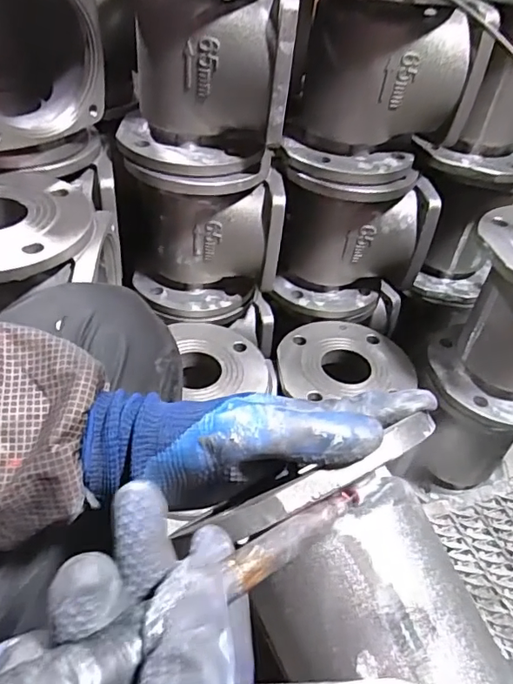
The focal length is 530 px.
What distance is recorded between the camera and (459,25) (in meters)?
0.533

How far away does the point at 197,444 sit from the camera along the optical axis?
25.9cm

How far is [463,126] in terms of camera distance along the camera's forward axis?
62.1 cm

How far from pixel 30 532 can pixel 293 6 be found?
1.567 ft

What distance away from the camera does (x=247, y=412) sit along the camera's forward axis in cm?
26.0

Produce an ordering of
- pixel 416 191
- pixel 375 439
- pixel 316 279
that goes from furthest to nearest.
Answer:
pixel 316 279
pixel 416 191
pixel 375 439

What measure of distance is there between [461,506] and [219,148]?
1.533 feet

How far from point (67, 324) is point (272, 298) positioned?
0.446 m

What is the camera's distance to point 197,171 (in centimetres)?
58.1

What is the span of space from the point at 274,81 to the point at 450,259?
1.288 ft

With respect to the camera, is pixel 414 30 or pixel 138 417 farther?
pixel 414 30

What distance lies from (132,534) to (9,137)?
1.509ft

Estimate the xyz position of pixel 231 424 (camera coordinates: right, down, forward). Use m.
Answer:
(-0.012, 0.040, 0.257)

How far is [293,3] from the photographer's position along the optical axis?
48.1 cm

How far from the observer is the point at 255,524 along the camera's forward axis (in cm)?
25.7

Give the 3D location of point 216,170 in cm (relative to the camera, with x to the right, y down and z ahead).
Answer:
(-4.5, -18.9, 58.5)

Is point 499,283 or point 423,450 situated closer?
point 499,283

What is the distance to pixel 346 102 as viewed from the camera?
1.940 ft

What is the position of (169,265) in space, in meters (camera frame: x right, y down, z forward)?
(-0.114, -0.100, 0.698)

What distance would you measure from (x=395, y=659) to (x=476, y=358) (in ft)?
1.391

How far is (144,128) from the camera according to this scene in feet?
2.031

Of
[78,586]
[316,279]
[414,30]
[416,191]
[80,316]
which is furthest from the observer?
[316,279]

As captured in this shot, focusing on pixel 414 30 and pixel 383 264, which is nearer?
pixel 414 30
